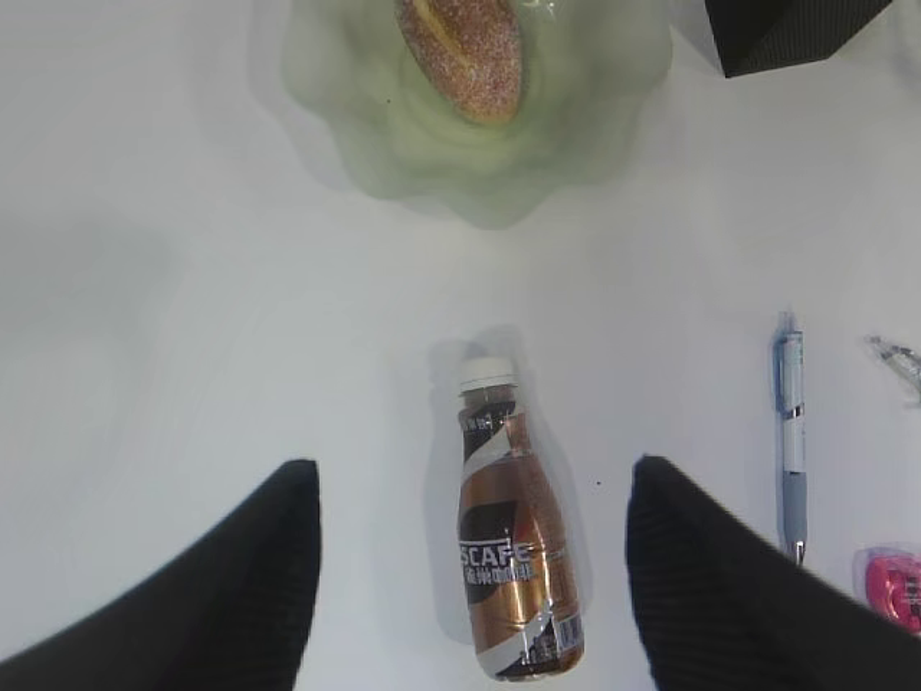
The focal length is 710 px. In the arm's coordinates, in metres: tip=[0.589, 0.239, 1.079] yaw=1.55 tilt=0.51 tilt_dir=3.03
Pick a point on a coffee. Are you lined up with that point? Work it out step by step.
Coffee: at (517, 540)
Spot straight below the gripper: (439, 448)
Gap right in the picture ≈ 0.039 m
Gap up in the picture ≈ -0.044 m
Picture right, in the arm's axes = (cos(yaw), sin(yaw)) = (cos(1.55), sin(1.55)) = (0.021, 1.000)
Picture up, in the arm's axes = (-sin(yaw), cos(yaw)) = (-1.000, 0.021)
Move = gap right × picture right + gap up × picture up = 0.039 × (0.021, 1.000) + (-0.044) × (-1.000, 0.021) = (0.045, 0.038) m
Goal = tip + move = (0.589, 0.239) + (0.045, 0.038) = (0.634, 0.277) m
Length of the move = √(0.045² + 0.038²) = 0.059 m
Lined up (within 0.02 m)? 0.059 ≥ 0.02, so no
